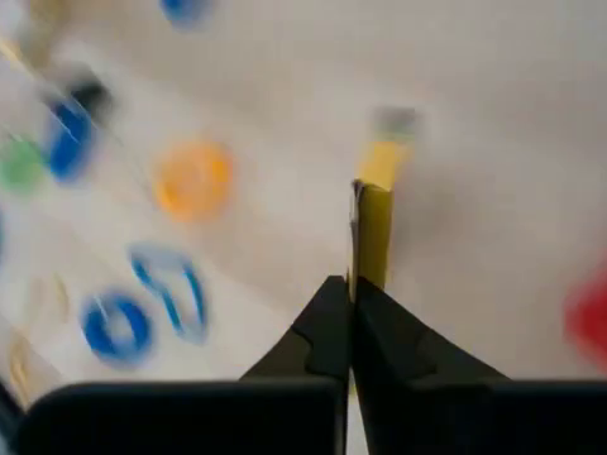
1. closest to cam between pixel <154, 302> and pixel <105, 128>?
pixel <154, 302>
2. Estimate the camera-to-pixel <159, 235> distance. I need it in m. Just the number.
0.291
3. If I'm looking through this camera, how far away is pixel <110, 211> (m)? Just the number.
0.316
